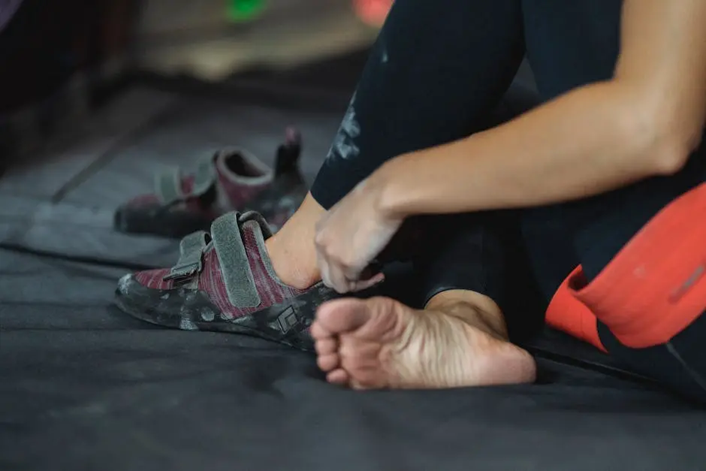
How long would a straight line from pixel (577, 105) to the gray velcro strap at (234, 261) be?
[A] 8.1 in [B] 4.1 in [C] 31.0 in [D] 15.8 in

D

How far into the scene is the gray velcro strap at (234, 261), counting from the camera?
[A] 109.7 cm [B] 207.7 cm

A

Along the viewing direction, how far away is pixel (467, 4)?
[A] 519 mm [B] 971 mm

B

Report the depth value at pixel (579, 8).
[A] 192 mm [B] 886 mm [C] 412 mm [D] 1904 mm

B

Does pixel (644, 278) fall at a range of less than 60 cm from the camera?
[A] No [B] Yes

A

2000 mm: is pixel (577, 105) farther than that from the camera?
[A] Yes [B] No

B

